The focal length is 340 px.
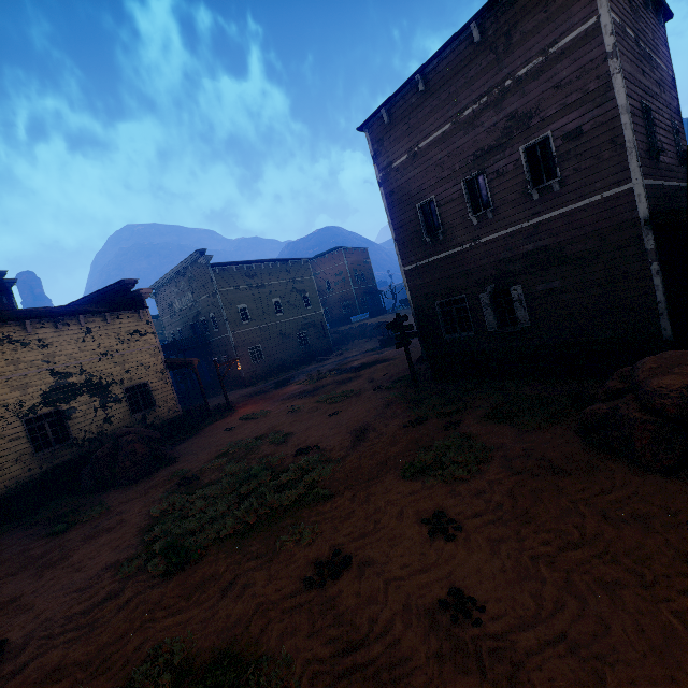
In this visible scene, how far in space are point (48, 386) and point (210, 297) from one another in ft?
60.9

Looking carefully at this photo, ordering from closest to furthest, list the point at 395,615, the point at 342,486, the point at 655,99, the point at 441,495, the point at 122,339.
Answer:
the point at 395,615 → the point at 441,495 → the point at 342,486 → the point at 655,99 → the point at 122,339

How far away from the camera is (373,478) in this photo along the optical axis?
7.97 metres

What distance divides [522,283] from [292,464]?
360 inches

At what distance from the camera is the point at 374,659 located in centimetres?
384

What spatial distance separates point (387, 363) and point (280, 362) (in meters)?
15.0

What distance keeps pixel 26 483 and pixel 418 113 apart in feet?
64.7

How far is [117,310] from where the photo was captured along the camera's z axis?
17.0 m

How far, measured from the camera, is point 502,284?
11570 millimetres

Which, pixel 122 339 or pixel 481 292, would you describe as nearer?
pixel 481 292

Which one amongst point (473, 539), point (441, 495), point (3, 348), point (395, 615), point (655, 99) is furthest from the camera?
point (3, 348)

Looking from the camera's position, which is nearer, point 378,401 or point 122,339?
point 378,401

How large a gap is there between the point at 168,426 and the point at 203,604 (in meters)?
14.9

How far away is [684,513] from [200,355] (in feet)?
120

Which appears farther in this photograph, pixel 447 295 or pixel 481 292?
pixel 447 295

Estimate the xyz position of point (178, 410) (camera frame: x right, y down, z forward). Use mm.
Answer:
(-9197, 3685, 19172)

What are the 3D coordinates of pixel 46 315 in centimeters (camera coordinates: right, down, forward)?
(-1231, -118, 1425)

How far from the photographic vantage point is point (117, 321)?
17.1 meters

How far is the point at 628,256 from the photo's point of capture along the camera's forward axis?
8922 millimetres

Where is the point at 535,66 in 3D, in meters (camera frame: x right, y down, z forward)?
(5.22, -7.55, 9.35)

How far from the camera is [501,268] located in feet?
37.7

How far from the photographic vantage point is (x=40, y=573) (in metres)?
8.03

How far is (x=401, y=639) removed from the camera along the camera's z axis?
3971 mm
